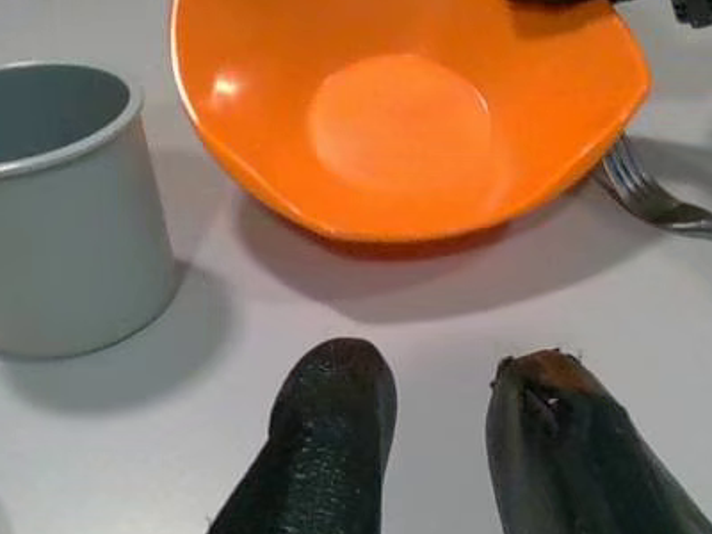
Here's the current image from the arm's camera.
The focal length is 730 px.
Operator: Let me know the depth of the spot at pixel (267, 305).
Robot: roughly 0.306 m
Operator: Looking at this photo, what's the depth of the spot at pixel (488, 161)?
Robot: roughly 0.343 m
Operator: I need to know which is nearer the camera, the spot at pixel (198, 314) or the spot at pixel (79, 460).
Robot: the spot at pixel (79, 460)
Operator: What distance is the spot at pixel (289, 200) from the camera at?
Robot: roughly 0.299 m
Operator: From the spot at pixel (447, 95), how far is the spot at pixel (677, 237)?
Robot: roughly 0.131 m
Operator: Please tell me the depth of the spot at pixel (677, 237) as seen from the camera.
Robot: roughly 0.326 m
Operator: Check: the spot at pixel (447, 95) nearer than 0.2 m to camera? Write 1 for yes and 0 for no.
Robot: 0
